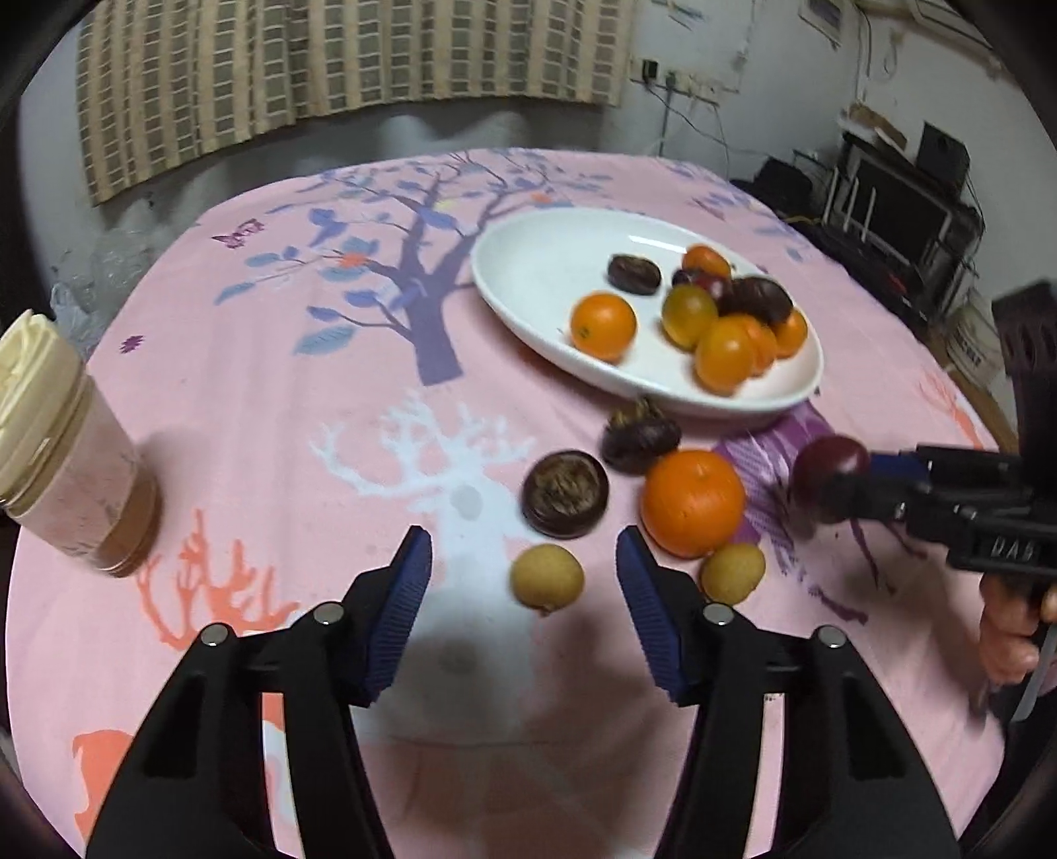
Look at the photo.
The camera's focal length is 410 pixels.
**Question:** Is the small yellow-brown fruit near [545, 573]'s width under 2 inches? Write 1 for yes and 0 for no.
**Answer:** 1

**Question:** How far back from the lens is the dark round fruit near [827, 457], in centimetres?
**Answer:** 13.7 centimetres

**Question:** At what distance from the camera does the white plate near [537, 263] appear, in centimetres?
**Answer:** 29.1 centimetres

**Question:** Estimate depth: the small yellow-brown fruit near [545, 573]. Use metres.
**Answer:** 0.137 metres

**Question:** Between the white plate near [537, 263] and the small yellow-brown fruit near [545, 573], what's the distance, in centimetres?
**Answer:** 23.6 centimetres

